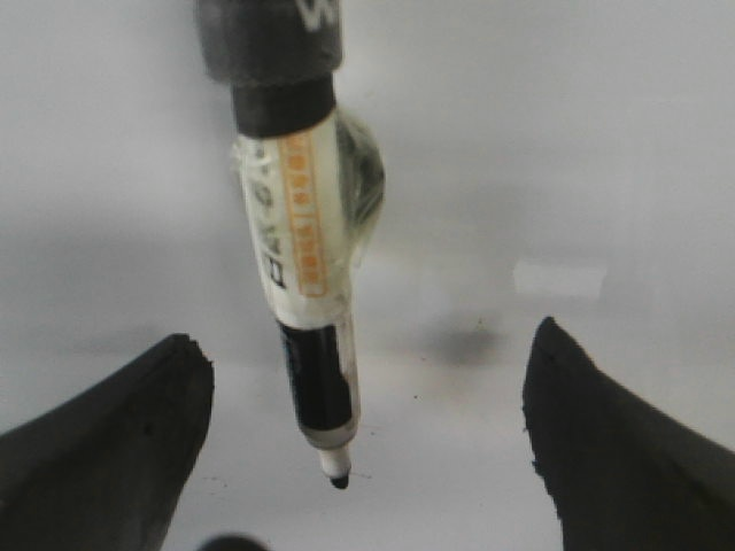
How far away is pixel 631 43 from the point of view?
0.331 ft

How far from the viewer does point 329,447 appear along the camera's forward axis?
0.12 meters

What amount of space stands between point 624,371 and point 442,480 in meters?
0.07

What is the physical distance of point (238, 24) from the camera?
0.08m

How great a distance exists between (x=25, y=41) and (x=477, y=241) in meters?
0.10

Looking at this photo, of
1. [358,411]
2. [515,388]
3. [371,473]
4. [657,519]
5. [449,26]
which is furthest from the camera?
[371,473]

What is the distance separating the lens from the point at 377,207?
0.12 m

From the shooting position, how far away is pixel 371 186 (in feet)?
0.36

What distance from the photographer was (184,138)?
113 mm

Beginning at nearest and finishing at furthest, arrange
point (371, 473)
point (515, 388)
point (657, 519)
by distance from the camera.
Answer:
1. point (657, 519)
2. point (515, 388)
3. point (371, 473)

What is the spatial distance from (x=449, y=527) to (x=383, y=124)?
15.5 centimetres

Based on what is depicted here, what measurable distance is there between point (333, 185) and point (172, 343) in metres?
0.04

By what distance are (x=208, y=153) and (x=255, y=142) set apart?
0.03 metres

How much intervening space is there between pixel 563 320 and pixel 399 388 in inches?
1.89

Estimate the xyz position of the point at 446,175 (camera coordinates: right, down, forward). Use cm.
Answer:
(1.6, -1.6, 11.7)

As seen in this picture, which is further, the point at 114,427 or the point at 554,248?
the point at 554,248

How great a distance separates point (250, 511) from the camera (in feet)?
0.64

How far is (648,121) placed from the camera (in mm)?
109

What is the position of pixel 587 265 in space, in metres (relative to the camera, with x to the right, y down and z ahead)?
(0.051, 0.004, 0.131)

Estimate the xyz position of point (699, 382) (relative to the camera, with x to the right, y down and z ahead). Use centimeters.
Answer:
(9.0, 3.6, 15.4)

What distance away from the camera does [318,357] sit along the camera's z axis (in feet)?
0.36

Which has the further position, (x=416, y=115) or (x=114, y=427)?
(x=416, y=115)

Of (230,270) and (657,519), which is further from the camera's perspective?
(230,270)
